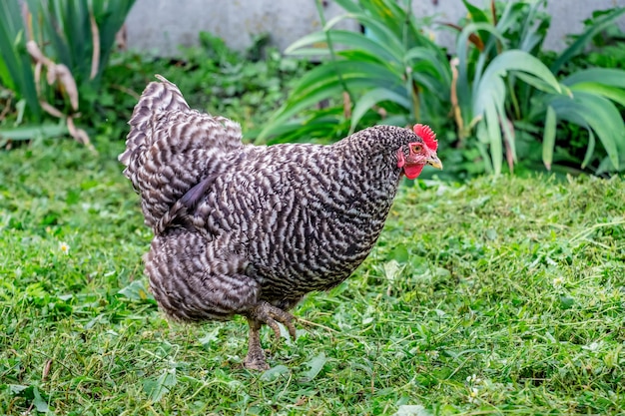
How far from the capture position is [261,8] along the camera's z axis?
8234 mm

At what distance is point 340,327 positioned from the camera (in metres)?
3.93

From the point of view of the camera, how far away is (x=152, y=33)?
852cm

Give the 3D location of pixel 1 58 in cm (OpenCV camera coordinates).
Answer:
(-267, -129, 720)

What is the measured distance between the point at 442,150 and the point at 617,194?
5.12 feet

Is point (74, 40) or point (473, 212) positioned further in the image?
point (74, 40)

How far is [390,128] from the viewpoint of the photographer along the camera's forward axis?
3252 millimetres

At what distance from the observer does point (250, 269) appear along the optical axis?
128 inches

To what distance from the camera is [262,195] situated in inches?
127

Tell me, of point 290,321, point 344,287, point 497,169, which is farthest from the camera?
point 497,169

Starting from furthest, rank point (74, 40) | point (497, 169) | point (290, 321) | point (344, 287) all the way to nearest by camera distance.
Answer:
point (74, 40) > point (497, 169) > point (344, 287) > point (290, 321)

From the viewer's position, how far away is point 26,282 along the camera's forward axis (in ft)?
14.3

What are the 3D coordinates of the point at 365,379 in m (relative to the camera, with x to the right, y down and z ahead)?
(0.21, 0.69, 3.35)

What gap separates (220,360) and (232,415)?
56cm

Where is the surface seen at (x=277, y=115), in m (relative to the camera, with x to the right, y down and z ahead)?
(-0.27, -0.70, 6.28)

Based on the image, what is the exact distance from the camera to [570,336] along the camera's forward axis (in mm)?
3600

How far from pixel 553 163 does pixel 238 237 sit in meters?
3.71

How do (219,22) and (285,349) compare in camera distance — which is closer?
(285,349)

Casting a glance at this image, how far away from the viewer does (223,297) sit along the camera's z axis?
3285 millimetres

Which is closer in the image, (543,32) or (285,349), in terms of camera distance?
(285,349)

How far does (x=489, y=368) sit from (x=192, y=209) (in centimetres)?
135

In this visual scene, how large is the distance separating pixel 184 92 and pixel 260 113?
0.75 metres

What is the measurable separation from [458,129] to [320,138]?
1163mm
